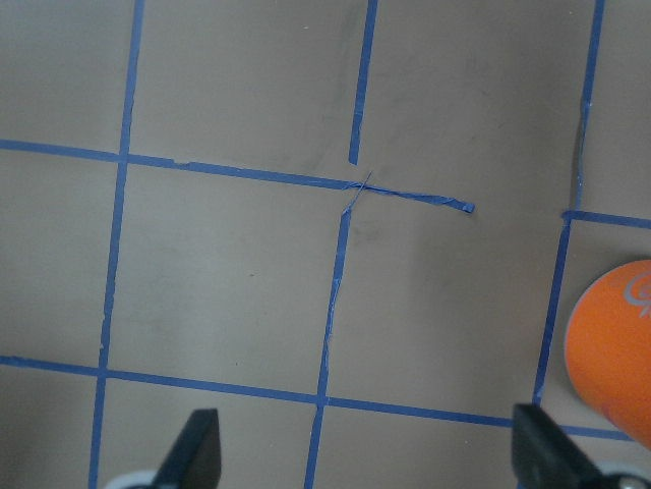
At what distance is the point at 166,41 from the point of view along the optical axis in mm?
495

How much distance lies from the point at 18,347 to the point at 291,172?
0.36 meters

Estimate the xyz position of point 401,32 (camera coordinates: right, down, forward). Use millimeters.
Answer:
(78, -223, 492)

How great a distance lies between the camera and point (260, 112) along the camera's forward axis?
50.0 centimetres

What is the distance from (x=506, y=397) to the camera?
1.710 feet

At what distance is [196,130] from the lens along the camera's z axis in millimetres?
502

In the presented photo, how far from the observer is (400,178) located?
504 millimetres

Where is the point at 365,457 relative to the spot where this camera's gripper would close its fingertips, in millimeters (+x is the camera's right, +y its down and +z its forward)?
(31, 179, 368)

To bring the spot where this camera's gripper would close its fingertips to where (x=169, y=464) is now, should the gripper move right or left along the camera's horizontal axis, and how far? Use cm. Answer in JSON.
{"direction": "left", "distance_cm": 5.0}

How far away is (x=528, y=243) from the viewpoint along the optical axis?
508 mm

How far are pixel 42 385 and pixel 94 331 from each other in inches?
3.43

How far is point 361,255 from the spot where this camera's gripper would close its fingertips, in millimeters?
354

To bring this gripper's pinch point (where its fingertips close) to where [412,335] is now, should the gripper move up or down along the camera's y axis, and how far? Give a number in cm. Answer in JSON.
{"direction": "down", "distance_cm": 4.0}

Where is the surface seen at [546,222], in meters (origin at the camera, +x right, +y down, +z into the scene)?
(0.236, -0.025, 0.506)

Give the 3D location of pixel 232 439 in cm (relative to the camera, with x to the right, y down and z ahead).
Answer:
(-10.6, 21.6, 52.8)

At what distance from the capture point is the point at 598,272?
1.672 feet

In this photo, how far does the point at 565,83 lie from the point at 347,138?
0.23 meters

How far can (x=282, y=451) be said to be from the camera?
1.734 feet

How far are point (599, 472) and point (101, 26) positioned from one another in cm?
56.4

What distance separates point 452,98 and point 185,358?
1.316 feet

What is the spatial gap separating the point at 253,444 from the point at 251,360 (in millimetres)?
97

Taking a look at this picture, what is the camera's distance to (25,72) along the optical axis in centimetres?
49.8
